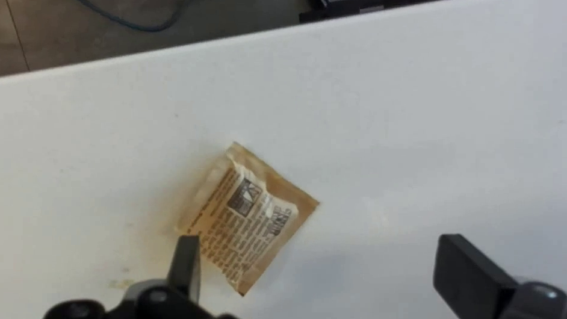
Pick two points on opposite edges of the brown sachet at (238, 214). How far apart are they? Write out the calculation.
True size ~ 4.8 cm
Edges: (199, 182), (280, 249)
Size in pixels = sqrt((280 - 199)**2 + (249 - 182)**2) = 105 px
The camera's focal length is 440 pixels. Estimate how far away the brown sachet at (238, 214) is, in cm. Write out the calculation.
Distance = focal length * true size / size in pixels = 440 * 4.8 / 105 = 20.1 cm
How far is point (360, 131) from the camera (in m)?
0.185
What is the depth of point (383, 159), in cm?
19.0
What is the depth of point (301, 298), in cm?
21.7
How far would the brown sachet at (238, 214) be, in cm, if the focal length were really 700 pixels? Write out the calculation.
Distance = focal length * true size / size in pixels = 700 * 4.8 / 105 = 32.0 cm
